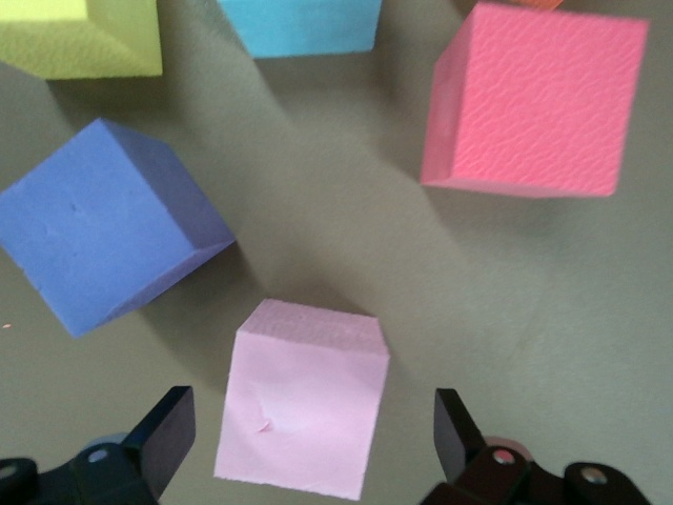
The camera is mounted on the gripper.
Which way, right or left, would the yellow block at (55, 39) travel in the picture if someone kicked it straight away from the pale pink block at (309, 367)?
Left

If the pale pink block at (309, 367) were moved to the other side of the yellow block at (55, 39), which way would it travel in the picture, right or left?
Left

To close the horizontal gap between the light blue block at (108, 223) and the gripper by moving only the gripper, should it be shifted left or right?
Left

